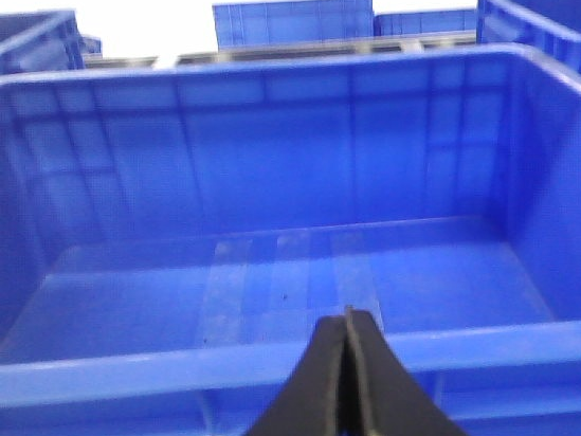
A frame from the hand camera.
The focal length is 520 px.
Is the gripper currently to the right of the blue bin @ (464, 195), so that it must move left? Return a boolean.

False

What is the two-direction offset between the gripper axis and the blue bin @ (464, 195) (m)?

right 0.111, down 0.076

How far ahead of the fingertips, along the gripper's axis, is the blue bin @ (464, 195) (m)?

0.332

